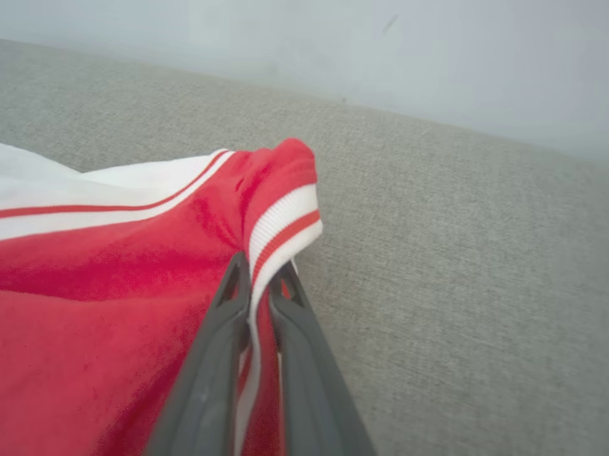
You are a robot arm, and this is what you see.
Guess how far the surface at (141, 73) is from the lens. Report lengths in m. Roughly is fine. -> Roughly 0.22m.
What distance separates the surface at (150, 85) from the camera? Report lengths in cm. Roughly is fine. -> Around 21cm.
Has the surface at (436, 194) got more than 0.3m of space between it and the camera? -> no
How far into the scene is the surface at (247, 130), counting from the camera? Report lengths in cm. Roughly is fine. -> Roughly 18cm.
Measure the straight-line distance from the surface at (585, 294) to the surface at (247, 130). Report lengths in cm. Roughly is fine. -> Looks like 17cm.
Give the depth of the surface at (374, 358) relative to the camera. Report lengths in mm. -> Close to 108mm.
